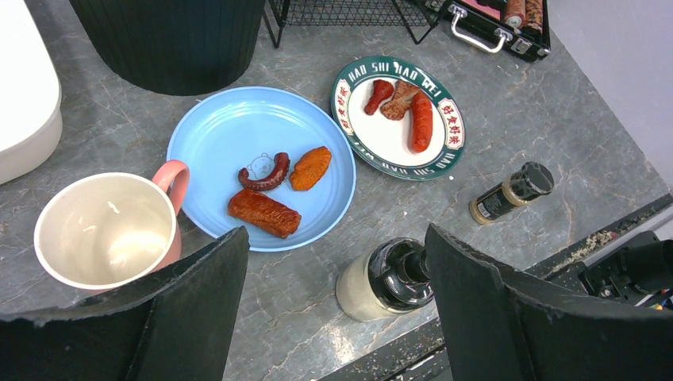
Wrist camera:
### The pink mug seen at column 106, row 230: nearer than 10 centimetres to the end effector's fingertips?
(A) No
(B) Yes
(A) No

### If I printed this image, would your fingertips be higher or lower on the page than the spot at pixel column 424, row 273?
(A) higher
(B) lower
(A) higher

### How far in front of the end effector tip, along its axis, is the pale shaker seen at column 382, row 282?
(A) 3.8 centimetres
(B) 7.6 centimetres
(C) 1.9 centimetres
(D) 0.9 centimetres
(A) 3.8 centimetres

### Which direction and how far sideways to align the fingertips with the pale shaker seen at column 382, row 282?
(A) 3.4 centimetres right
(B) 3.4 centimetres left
(A) 3.4 centimetres right

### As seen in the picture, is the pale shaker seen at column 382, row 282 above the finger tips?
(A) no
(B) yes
(A) no

